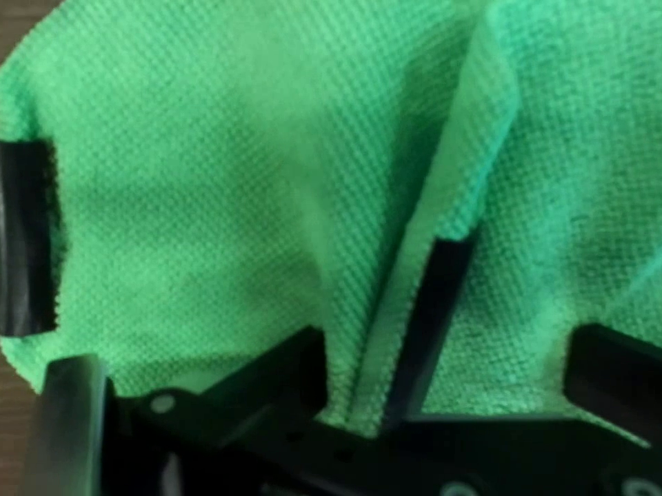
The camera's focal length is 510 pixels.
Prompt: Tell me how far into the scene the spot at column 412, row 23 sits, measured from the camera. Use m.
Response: Its depth is about 0.105 m.

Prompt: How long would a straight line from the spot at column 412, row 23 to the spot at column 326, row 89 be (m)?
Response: They're about 0.022 m apart.

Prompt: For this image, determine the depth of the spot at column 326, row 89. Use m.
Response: The depth is 0.106 m.

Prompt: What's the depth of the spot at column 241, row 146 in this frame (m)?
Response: I'd estimate 0.116 m.

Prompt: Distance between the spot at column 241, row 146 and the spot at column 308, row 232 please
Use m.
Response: Somewhere around 0.025 m.

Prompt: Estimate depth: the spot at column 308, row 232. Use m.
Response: That's 0.118 m.

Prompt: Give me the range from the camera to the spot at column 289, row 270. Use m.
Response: Estimated at 0.123 m.

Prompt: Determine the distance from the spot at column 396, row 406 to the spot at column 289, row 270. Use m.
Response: My estimate is 0.041 m.

